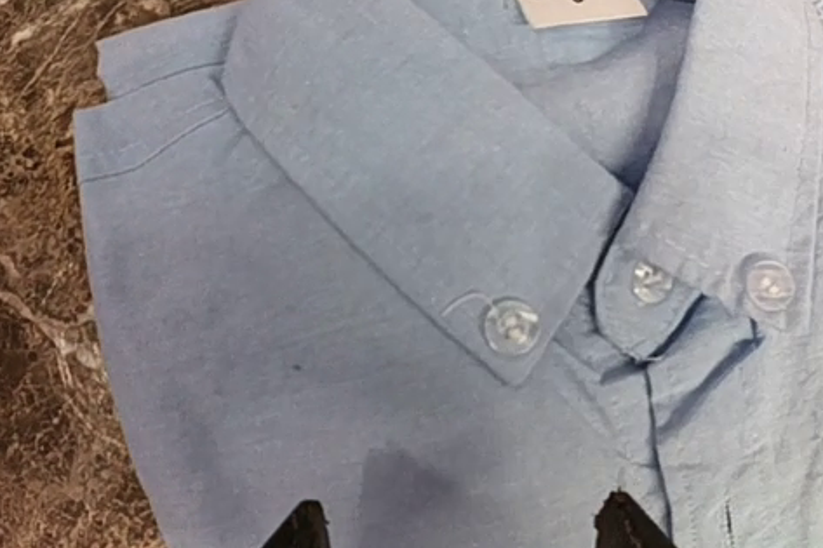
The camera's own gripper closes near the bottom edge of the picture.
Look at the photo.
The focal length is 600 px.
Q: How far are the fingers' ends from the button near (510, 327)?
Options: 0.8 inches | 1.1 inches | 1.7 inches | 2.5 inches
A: 1.7 inches
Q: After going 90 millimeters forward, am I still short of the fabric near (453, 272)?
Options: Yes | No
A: No
